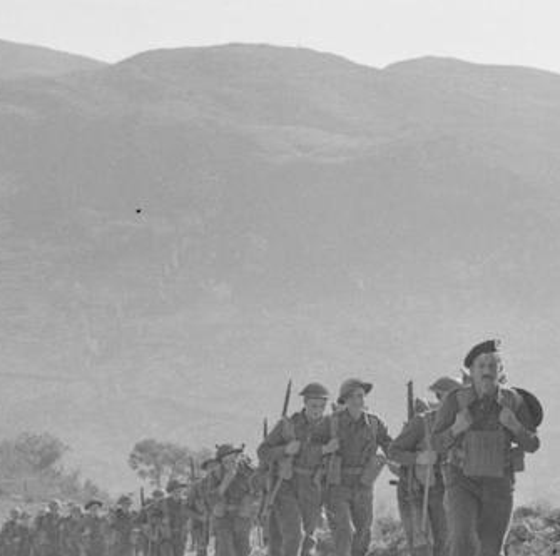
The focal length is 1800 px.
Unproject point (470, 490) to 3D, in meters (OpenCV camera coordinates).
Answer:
(1.21, 1.35, 11.44)

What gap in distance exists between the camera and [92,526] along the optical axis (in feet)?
70.6

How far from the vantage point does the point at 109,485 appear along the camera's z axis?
50425mm

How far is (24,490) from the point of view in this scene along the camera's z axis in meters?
34.1

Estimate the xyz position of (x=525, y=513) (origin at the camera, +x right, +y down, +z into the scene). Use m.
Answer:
(2.51, 2.41, 18.38)

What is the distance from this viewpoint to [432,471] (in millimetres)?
12752

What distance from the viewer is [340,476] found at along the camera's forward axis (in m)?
14.2

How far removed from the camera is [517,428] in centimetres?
1124

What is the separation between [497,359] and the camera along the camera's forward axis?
11.1m

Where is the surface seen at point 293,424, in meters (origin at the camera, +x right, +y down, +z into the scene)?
(0.11, 1.24, 15.19)

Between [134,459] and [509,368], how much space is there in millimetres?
24951

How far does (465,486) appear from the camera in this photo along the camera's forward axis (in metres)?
11.4

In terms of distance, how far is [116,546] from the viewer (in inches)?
834
